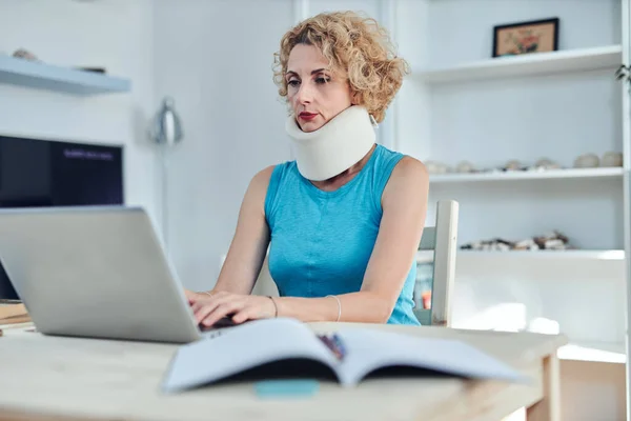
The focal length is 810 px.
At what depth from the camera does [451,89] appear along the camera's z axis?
140 inches

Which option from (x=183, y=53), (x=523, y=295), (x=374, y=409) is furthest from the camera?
(x=183, y=53)

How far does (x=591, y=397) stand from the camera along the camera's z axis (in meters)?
3.00

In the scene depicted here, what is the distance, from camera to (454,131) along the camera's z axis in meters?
3.53

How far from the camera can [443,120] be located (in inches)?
140

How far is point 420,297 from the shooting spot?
10.4 ft

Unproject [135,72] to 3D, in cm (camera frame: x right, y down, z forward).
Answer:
(-90, -69, 403)

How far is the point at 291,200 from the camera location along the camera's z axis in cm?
180

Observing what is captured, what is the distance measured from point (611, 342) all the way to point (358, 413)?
111 inches

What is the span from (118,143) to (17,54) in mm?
714

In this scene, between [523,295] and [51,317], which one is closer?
[51,317]

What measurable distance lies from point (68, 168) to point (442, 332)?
2.88 metres

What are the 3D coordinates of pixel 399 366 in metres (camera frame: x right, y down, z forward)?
(0.08, 0.15, 0.76)

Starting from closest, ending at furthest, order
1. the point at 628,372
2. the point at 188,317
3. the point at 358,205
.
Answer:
the point at 188,317, the point at 358,205, the point at 628,372

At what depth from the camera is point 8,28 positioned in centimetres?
340

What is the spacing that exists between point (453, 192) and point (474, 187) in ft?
0.31

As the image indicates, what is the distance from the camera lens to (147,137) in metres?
4.06

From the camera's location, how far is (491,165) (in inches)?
135

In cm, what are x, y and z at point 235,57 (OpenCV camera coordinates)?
(-39, -74, 388)

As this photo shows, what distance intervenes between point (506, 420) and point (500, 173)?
1930 millimetres

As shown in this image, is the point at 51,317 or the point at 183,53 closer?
the point at 51,317

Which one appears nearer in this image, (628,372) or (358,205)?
(358,205)

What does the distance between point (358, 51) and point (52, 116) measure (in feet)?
7.19
